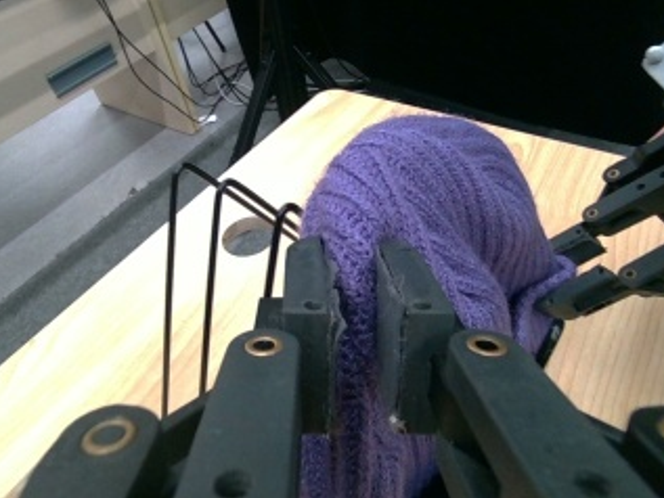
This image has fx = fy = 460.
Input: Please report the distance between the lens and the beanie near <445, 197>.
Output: It's roughly 0.135 m from the lens.
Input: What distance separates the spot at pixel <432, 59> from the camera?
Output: 1.394 m, roughly.
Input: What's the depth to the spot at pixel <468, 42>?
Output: 1.297 m.
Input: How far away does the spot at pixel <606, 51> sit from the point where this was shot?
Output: The camera is 1.130 m from the spot at pixel <606, 51>.
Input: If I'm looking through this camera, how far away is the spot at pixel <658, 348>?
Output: Roughly 0.307 m from the viewpoint.
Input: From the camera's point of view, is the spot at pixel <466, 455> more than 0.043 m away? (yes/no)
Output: yes
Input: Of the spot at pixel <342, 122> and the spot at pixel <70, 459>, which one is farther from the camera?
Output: The spot at pixel <342, 122> is farther.
